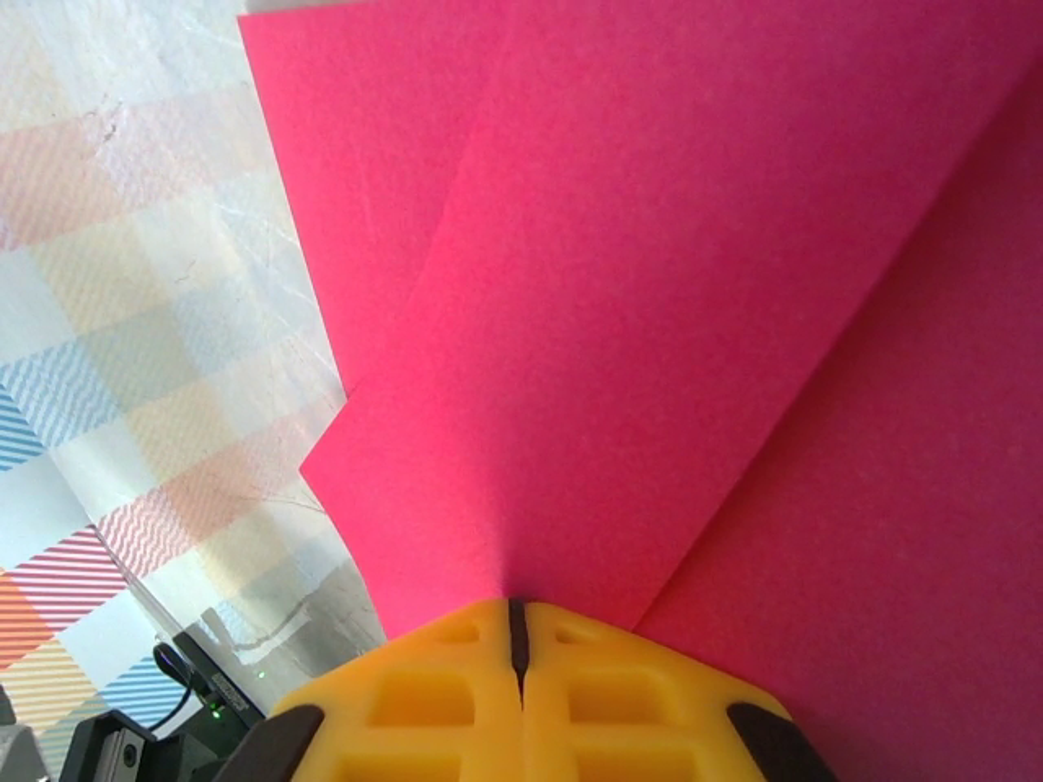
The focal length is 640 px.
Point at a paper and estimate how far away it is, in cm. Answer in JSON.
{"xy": [690, 186], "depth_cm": 4.5}
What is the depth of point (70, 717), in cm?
64.9
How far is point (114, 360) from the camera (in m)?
0.198
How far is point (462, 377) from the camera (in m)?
0.075
